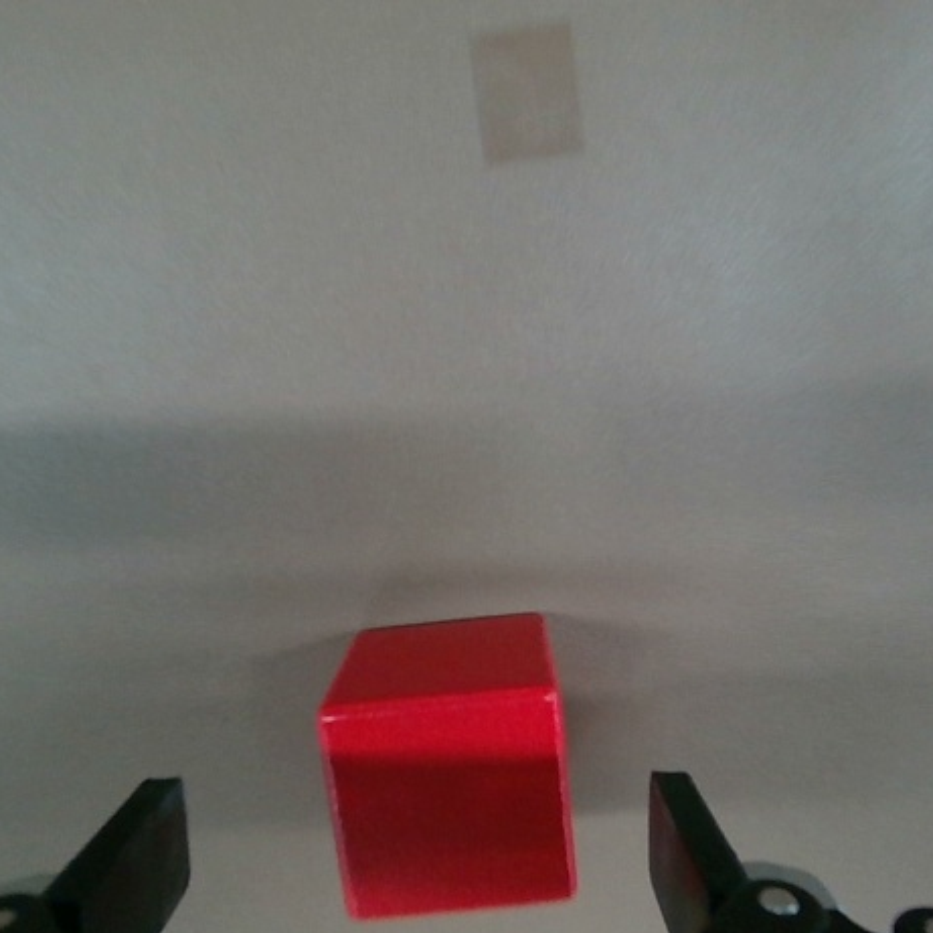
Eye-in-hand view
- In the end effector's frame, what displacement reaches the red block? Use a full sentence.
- In the tool frame, the red block is offset from the fingertips by 0.2 inches to the right, 0.7 inches up and 0.1 inches back.
